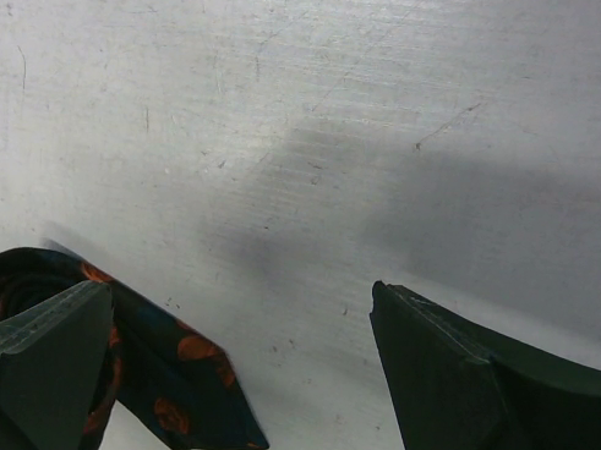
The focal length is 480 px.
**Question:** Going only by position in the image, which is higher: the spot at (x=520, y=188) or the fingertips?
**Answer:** In the image, the spot at (x=520, y=188) appears higher than the fingertips.

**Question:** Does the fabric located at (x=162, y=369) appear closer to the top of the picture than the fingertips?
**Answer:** No.

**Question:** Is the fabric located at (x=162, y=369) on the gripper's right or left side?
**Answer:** Easy: left.

